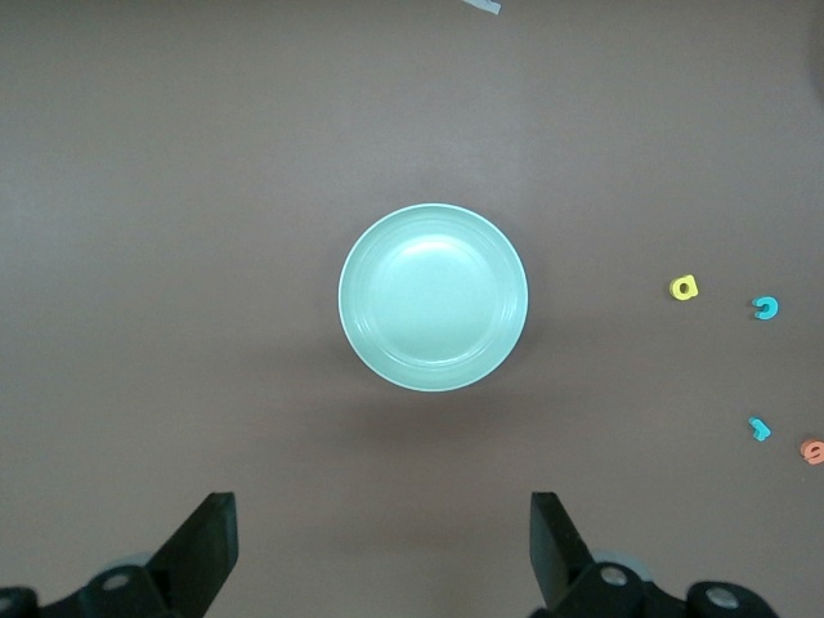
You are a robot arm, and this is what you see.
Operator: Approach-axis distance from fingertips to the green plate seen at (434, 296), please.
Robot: 38 centimetres
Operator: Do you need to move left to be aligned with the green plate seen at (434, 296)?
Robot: no
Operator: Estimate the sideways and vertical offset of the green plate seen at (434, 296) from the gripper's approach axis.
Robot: 3 centimetres right, then 5 centimetres up
